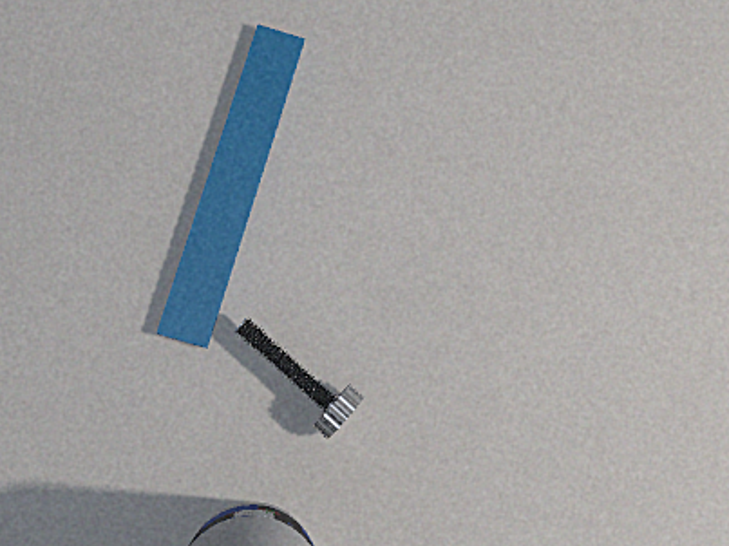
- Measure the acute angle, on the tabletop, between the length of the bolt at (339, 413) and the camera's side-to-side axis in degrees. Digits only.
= 41
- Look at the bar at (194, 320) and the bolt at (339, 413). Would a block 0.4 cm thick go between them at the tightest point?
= yes
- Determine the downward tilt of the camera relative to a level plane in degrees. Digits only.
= 81
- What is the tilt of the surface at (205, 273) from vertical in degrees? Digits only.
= 90
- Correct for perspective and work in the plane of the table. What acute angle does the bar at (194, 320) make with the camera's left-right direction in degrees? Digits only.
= 74
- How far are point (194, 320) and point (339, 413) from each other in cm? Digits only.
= 6.0
